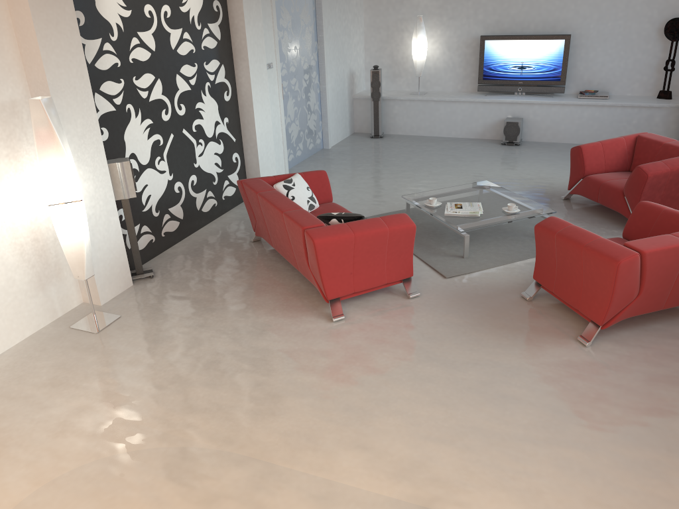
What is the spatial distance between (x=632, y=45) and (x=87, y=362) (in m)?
8.70

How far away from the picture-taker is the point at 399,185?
7.61 m

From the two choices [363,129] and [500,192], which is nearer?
[500,192]

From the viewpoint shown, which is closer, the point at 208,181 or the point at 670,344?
the point at 670,344

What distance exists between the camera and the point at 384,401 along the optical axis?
3698mm

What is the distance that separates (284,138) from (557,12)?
4758mm

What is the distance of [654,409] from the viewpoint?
352cm

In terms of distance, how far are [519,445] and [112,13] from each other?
15.1ft

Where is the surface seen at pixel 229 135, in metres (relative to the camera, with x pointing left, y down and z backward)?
(1.27, -1.38, -6.83)

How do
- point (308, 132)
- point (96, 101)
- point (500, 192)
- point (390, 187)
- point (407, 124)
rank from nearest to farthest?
point (96, 101) → point (500, 192) → point (390, 187) → point (308, 132) → point (407, 124)

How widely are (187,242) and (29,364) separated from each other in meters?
2.25

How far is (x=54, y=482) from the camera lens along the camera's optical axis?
3195 mm

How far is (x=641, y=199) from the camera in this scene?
18.8ft

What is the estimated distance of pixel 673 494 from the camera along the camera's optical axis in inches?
116

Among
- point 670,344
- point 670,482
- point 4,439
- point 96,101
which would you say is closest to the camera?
point 670,482

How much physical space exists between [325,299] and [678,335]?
2.59 meters

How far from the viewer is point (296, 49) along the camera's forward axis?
8279mm

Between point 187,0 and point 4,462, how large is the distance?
4.49m

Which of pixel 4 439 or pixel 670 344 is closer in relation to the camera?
pixel 4 439

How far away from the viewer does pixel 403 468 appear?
10.4 ft

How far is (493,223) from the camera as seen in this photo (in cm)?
554

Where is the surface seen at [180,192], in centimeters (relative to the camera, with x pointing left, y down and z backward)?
(166, -64, -611)

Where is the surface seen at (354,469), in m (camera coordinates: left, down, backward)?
(-0.08, 1.17, -3.19)
